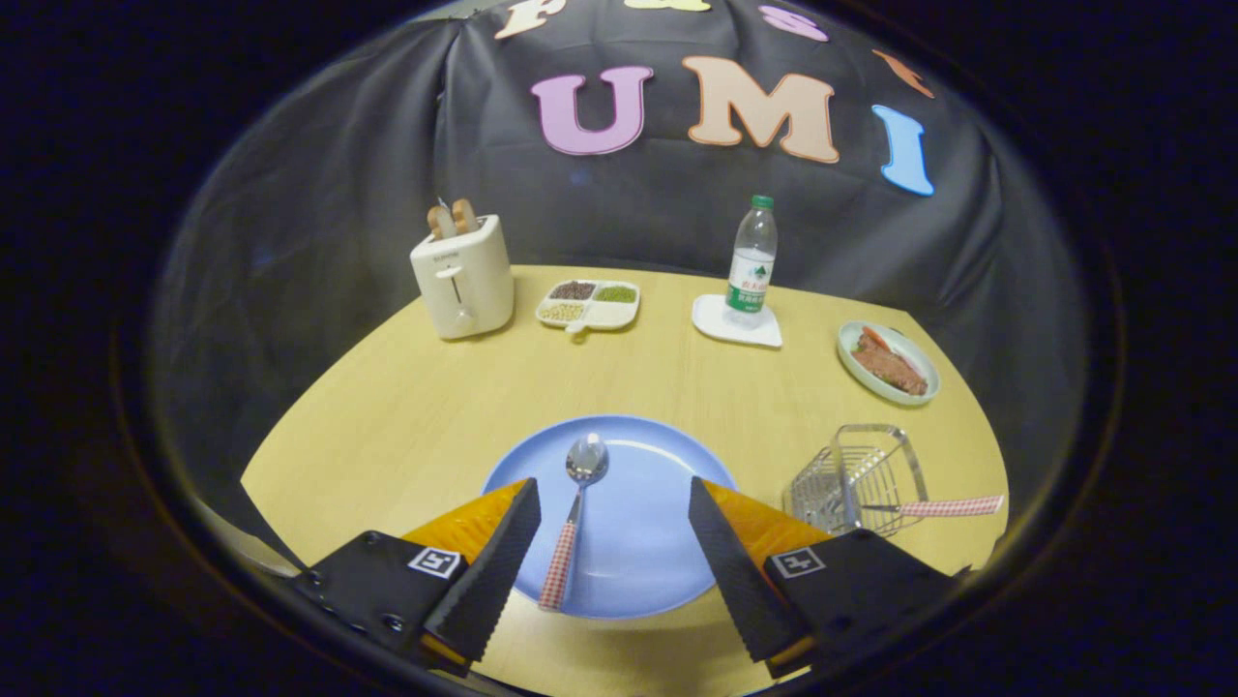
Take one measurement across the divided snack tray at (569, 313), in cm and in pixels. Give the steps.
Actual size ≈ 16.0 cm
Edge pixels: (538, 305), (637, 305)
Size in the image = 637 - 538 = 99 px
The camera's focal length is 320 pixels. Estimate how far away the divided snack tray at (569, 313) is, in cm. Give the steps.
Distance = focal length × actual size / size in the image = 320 × 16.0 / 99 = 51.7 cm
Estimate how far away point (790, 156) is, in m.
0.439
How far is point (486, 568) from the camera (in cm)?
6.7
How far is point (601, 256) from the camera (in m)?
0.707
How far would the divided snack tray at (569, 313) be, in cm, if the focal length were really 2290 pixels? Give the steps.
Distance = focal length × actual size / size in the image = 2290 × 16.0 / 99 = 370.1 cm
